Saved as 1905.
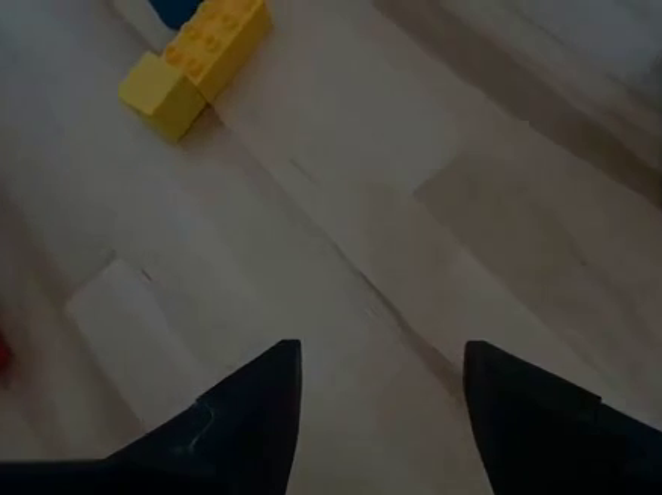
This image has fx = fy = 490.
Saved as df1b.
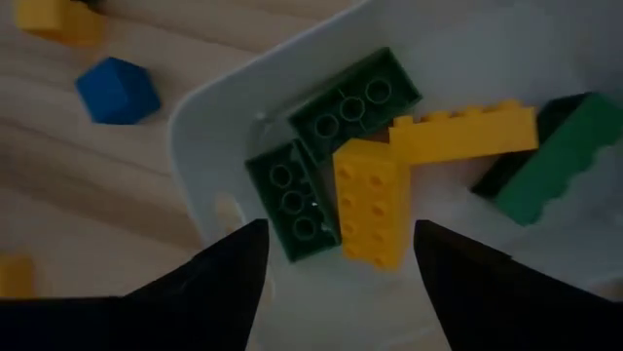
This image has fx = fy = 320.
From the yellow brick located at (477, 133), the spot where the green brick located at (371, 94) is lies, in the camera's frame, 4.5 centimeters to the left, 2.3 centimeters up and 2.1 centimeters forward.
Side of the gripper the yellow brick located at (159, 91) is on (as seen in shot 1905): left
